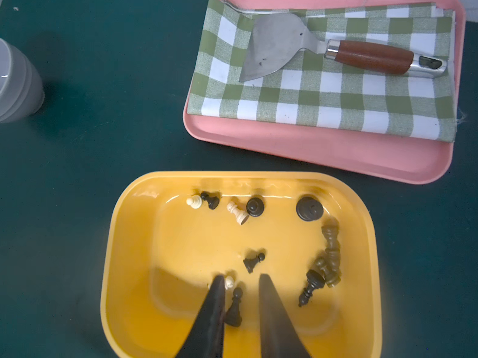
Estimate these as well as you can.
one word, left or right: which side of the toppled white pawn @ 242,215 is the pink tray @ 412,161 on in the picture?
Right.
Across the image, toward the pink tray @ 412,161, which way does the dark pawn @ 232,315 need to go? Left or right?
Right.
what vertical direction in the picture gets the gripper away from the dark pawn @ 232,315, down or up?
Up.
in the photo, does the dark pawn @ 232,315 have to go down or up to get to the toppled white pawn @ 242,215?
Up.
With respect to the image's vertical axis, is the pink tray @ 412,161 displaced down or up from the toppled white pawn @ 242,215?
Up.
